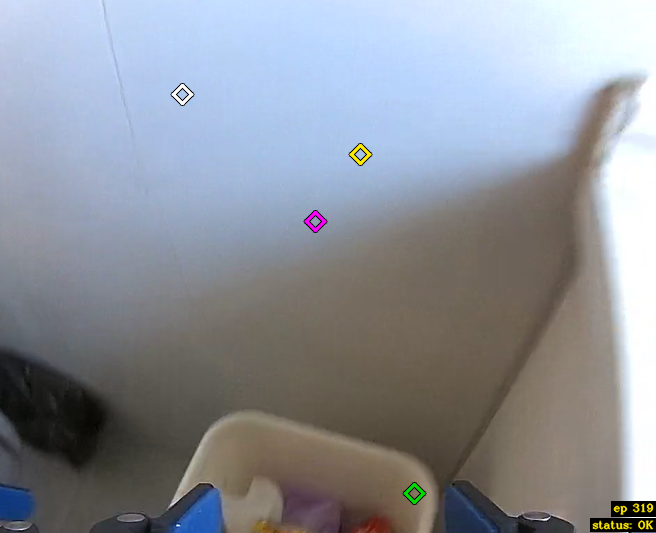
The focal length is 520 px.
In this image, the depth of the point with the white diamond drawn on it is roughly 34.9 centimeters.
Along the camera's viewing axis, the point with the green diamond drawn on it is 43.7 centimeters out.
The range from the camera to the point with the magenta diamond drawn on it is 40.3 centimeters.
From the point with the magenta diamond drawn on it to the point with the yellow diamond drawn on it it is 7.5 centimeters.
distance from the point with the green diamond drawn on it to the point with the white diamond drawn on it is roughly 39.1 centimeters
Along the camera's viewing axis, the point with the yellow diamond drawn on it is 35.0 centimeters out.
